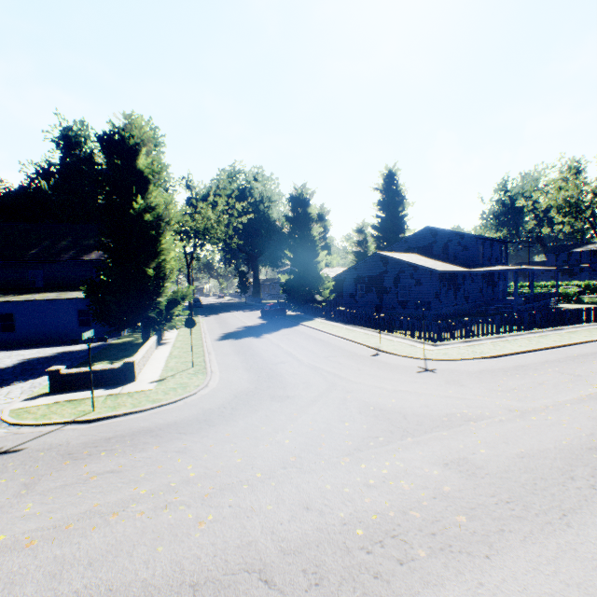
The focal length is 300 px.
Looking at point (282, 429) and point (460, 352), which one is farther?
point (460, 352)

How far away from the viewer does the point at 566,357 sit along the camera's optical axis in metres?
13.4

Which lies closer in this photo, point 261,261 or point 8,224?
point 8,224

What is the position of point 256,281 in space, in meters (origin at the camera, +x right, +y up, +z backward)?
(-10.51, 4.27, -73.94)

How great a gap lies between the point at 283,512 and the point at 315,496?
25.7 inches

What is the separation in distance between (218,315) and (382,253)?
23258 mm

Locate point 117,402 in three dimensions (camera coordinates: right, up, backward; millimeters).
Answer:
(-6021, -3452, -9906)

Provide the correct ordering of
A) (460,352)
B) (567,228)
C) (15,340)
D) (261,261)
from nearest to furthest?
(460,352) < (15,340) < (567,228) < (261,261)

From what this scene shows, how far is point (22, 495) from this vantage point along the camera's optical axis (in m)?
5.62

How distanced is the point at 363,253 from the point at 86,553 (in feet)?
218

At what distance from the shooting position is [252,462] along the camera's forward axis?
20.9ft

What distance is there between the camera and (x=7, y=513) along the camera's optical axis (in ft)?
17.0

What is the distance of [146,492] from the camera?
18.1 feet

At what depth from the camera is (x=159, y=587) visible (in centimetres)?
378

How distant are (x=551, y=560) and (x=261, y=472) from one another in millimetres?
4574

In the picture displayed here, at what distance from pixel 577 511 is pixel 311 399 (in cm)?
637

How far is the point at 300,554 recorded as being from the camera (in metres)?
4.15

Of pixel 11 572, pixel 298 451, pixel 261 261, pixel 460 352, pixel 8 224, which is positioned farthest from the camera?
pixel 261 261

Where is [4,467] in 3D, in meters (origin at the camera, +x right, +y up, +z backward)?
(-6.45, -3.71, -6.54)

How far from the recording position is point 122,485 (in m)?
5.77

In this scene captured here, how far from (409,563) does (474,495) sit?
6.40ft

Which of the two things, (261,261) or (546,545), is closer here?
(546,545)

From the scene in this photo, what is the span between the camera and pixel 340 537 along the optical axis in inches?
173
